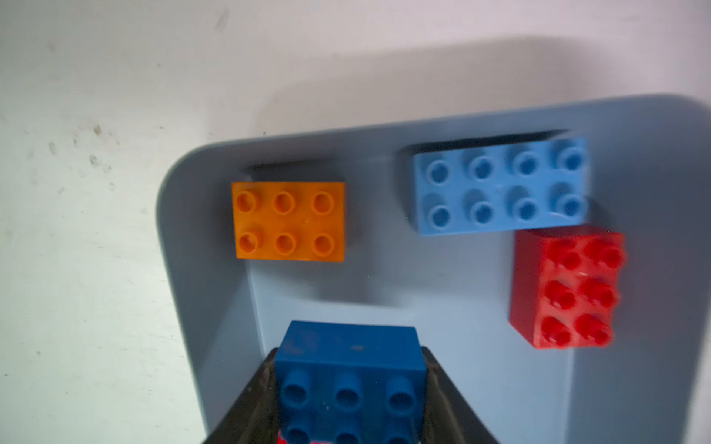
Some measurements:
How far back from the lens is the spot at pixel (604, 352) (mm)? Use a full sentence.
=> Relative to the camera, the spot at pixel (604, 352) sits at a depth of 119 millimetres.
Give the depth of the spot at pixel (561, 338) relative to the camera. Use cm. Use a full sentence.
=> The depth of the spot at pixel (561, 338) is 11 centimetres.
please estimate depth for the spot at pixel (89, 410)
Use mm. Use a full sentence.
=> The spot at pixel (89, 410) has a depth from the camera of 161 millimetres.
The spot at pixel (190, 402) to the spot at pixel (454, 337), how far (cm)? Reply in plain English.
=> Straight-line distance, the spot at pixel (190, 402) to the spot at pixel (454, 337): 16 centimetres.
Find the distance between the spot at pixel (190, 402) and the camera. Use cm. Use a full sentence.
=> The spot at pixel (190, 402) sits 16 centimetres from the camera.
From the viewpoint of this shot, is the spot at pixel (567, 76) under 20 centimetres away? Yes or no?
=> Yes
